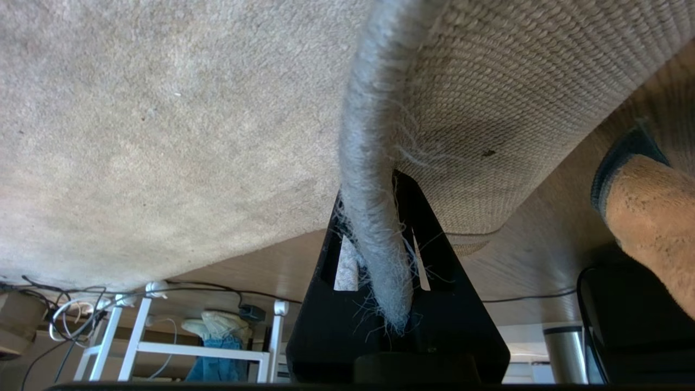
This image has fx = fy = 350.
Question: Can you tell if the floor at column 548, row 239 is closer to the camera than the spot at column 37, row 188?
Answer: no

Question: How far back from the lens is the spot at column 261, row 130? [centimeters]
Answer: around 33.9 centimeters

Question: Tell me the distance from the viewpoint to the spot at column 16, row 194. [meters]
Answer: around 0.495 meters

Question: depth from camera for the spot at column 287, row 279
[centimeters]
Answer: around 88.5 centimeters

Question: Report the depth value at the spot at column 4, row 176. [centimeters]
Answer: around 45.1 centimeters

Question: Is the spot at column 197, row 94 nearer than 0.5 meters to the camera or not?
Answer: yes

